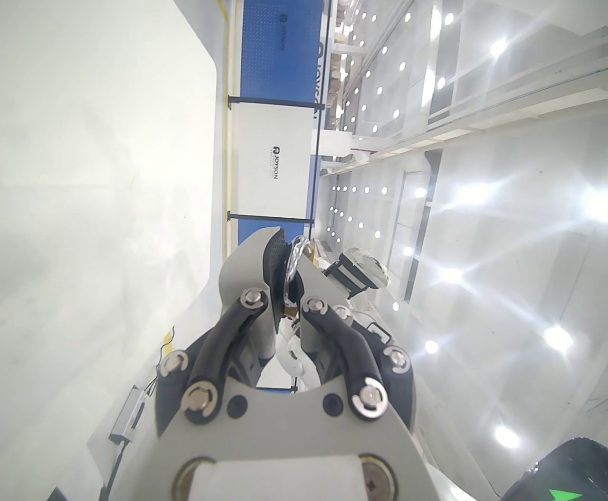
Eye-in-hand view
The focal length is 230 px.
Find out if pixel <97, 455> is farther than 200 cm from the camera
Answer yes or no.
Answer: No
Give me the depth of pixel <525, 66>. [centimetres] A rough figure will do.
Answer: Somewhere near 352 cm.
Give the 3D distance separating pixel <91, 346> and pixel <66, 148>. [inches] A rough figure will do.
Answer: approx 9 in
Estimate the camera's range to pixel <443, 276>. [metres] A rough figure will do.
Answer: Its depth is about 5.40 m.
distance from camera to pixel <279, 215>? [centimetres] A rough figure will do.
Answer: That's 312 cm.
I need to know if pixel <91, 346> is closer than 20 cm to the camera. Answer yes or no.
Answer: No
